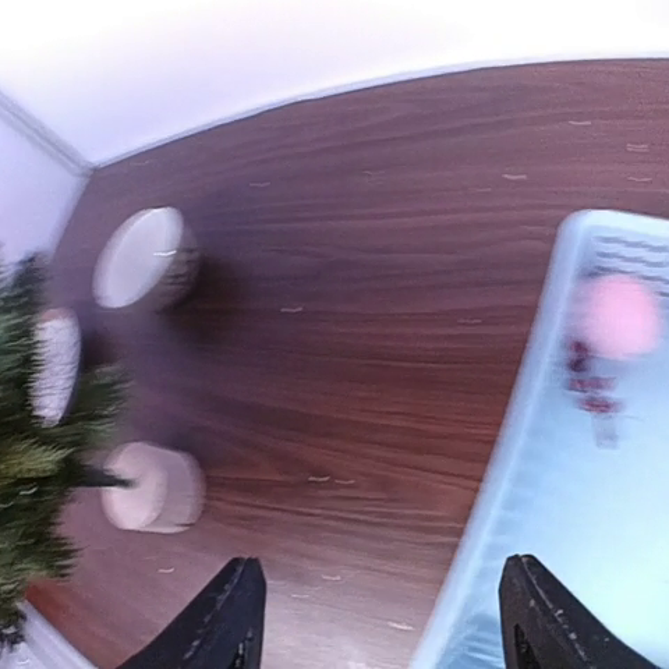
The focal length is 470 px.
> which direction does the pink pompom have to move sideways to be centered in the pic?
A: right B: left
B
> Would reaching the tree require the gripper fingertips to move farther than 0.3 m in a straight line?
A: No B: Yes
A
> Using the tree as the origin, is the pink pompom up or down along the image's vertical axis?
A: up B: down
A
